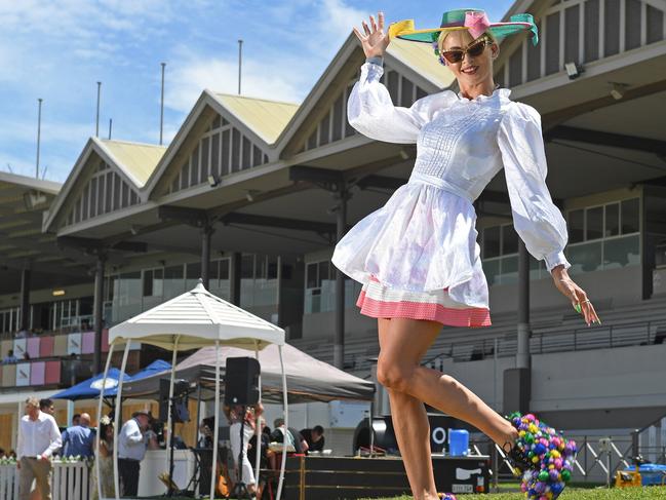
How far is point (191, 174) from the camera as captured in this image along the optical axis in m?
36.2

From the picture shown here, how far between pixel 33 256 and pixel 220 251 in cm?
995

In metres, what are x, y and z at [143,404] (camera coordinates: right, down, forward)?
(-5.15, 4.17, 35.31)

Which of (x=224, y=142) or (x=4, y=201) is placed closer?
(x=224, y=142)

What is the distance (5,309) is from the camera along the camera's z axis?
6669 centimetres

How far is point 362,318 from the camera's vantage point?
43.9 m

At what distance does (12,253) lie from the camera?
5350cm

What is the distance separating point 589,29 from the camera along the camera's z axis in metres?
23.5

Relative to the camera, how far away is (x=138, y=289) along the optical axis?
54.1 metres

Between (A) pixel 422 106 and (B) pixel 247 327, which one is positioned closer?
(A) pixel 422 106

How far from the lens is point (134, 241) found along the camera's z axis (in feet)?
150

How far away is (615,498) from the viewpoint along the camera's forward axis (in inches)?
295

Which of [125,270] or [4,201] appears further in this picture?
[125,270]

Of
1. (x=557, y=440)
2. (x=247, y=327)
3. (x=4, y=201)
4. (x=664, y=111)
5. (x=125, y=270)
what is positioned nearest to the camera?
(x=557, y=440)

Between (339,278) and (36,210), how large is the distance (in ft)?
48.6

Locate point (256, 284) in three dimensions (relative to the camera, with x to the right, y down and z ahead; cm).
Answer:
(-291, 132, 4922)

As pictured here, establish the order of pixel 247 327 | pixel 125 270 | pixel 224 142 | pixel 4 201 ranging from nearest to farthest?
pixel 247 327, pixel 224 142, pixel 4 201, pixel 125 270

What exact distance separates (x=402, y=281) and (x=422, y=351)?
284 millimetres

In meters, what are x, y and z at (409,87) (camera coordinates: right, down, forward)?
(1.64, -3.46, 27.78)

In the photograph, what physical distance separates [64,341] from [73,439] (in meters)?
28.2

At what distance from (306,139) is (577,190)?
874 centimetres

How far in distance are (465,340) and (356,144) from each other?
29.5ft

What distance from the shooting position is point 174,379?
18.9 metres
